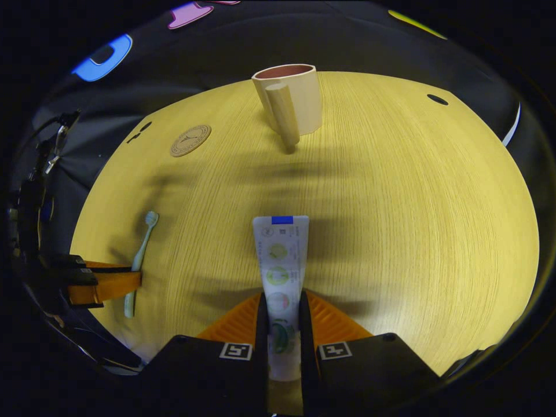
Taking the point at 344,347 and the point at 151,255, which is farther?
the point at 151,255

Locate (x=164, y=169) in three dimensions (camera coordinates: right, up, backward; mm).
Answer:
(-204, 81, -285)

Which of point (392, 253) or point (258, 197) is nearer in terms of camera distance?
point (392, 253)

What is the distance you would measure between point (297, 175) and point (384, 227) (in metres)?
0.112

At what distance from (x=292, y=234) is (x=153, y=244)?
0.207m

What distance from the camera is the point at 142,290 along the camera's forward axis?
0.591 ft

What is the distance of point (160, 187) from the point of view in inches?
10.35

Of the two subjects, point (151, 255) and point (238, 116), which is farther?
point (238, 116)

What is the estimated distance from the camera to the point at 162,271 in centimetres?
18.7

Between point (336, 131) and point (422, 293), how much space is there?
242mm

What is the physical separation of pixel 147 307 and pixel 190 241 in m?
0.127

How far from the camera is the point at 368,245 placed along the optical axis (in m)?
0.151

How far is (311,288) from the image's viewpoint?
145 mm

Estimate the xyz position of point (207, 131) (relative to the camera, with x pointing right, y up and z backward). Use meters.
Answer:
(-0.132, 0.162, -0.303)

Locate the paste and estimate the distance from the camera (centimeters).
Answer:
(281, 255), 11.6 centimeters

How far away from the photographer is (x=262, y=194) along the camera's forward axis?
0.205m

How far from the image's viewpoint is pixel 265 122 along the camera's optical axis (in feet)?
0.904

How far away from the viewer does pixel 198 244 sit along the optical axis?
0.633 feet

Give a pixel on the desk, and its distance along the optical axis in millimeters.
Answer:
(402, 202), 160 millimeters
